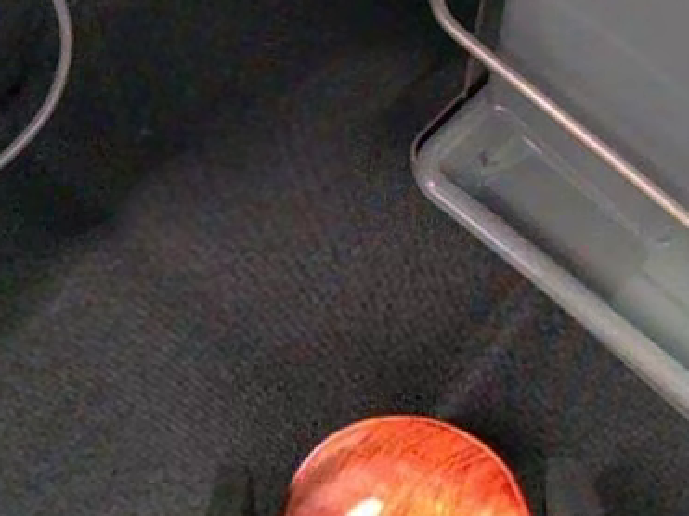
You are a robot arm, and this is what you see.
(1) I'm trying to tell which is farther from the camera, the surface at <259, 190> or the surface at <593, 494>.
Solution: surface at <259, 190>
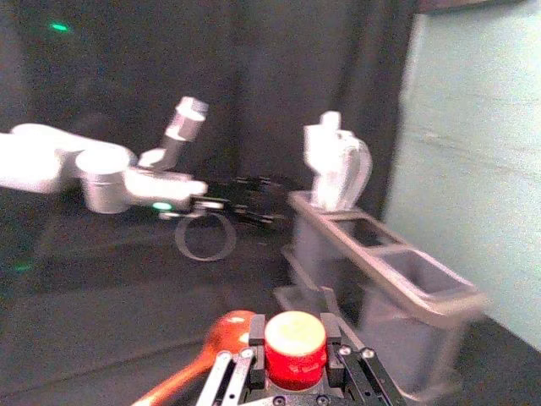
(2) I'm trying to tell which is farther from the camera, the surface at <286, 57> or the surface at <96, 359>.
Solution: surface at <286, 57>
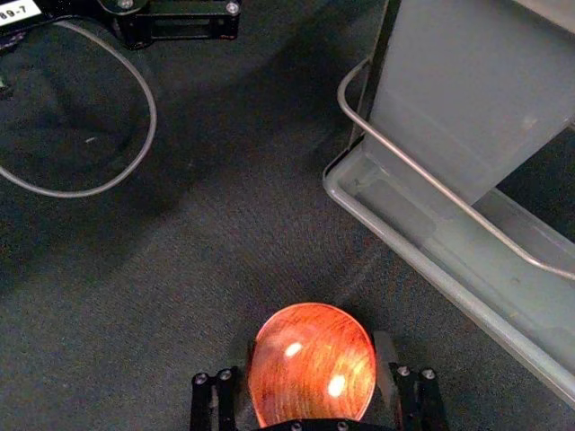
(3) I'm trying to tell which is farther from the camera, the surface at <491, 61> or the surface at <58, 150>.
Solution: surface at <58, 150>
